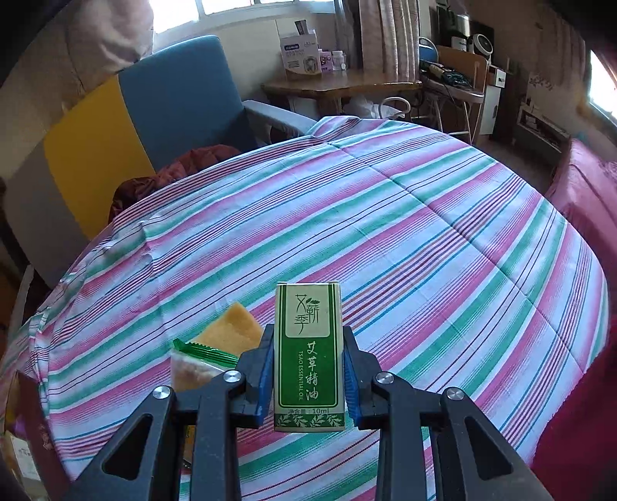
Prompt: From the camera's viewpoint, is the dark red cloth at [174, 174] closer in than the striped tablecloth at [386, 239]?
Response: no

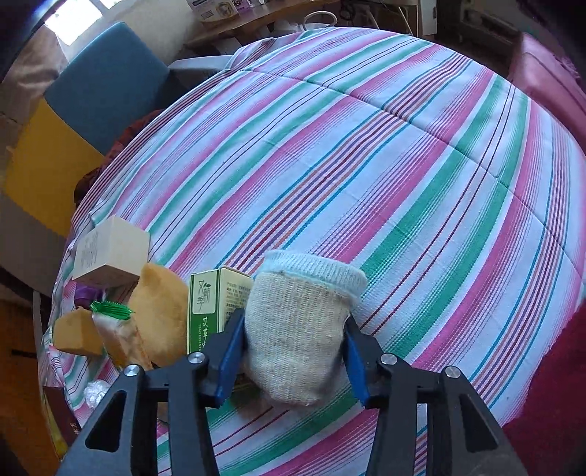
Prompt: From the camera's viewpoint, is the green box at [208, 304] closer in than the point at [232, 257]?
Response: yes

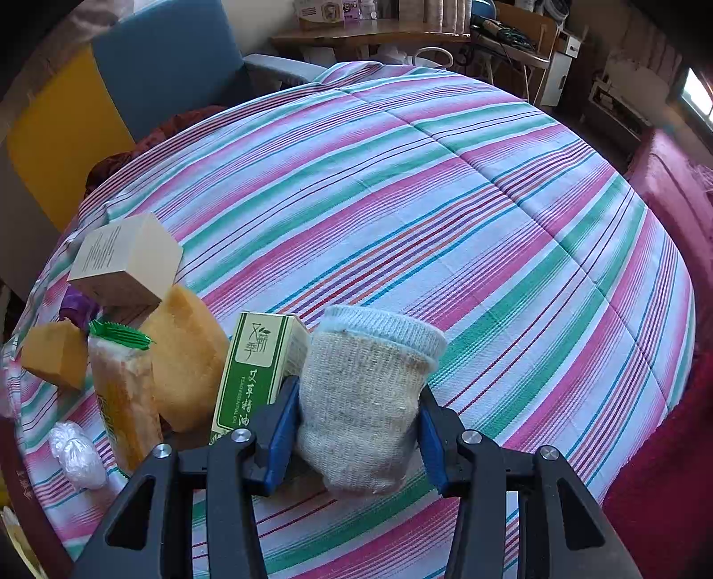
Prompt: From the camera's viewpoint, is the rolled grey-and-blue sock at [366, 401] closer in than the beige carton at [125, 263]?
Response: yes

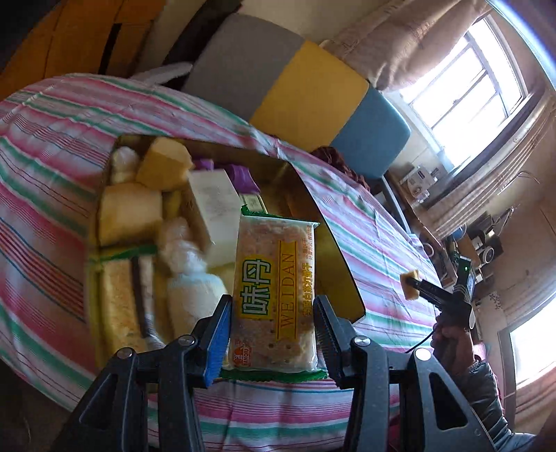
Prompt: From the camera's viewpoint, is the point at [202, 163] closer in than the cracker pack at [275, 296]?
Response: no

